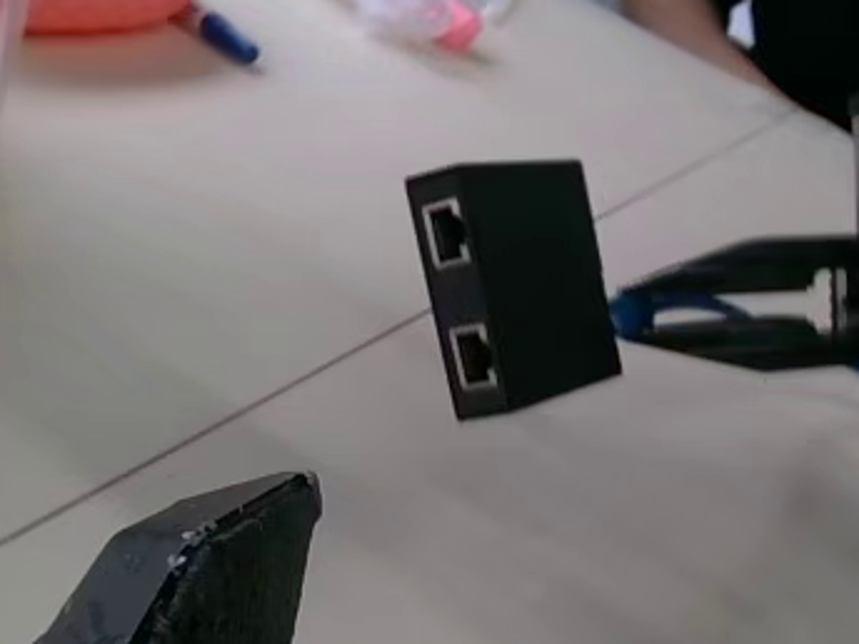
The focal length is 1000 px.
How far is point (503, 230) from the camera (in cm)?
22.1
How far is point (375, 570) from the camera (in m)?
0.25
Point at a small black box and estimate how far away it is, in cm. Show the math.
Pixel: (508, 248)
Edges: (491, 166), (542, 400)
Apparent span = √((542 − 491)² + (400 − 166)²) = 239 px
Physical span ≈ 5.5 cm
Depth = focal length × physical span ÷ apparent span = 1000 × 5.5 ÷ 239 = 23.0 cm
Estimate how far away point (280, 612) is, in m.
0.09
